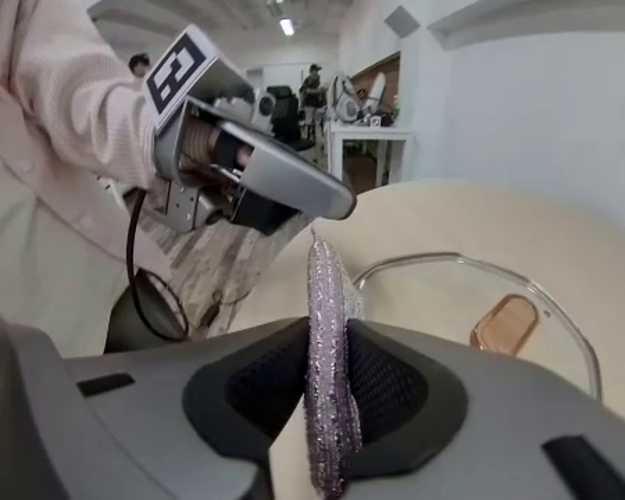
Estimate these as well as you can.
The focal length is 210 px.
* **the spot at [296, 61] observed depth:** 374 cm
* **the spot at [188, 278] observed depth:** 129 cm
* **the spot at [271, 160] observed depth:** 13 cm
* **the spot at [160, 134] observed depth:** 13 cm
* **the spot at [367, 103] observed depth:** 123 cm
* **the spot at [282, 96] observed depth:** 227 cm
